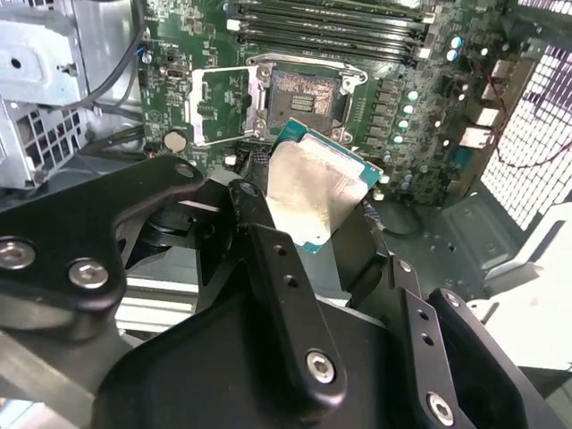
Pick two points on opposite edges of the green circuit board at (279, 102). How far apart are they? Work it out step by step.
Real size ≈ 28.7 cm
Endpoints: (142, 102), (466, 102)
Size in the image = 466 − 142 = 324 px
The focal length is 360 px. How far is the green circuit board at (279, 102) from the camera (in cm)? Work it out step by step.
Distance = focal length × real size ÷ size in the image = 360 × 28.7 ÷ 324 = 31.9 cm
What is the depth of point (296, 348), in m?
0.063
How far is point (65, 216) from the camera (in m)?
0.069
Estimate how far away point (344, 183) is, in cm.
14.4
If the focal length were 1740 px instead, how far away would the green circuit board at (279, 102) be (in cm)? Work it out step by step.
Distance = focal length × real size ÷ size in the image = 1740 × 28.7 ÷ 324 = 154.1 cm
